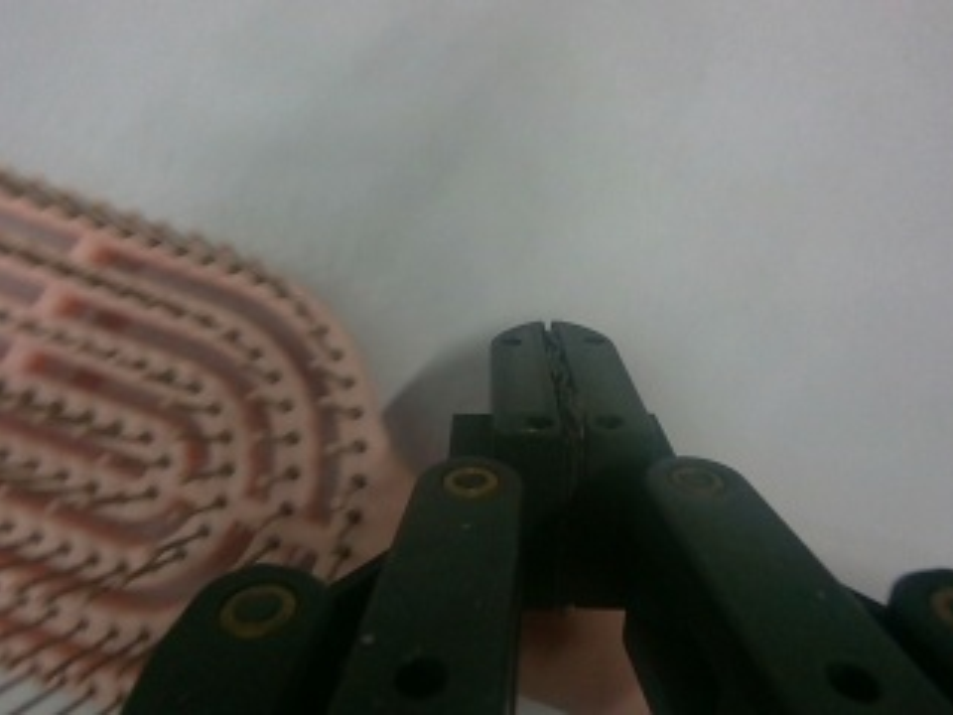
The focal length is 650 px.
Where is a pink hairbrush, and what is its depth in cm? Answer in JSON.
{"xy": [120, 433], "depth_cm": 10.8}
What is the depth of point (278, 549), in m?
0.095
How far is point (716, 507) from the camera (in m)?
0.066
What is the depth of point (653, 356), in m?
0.118
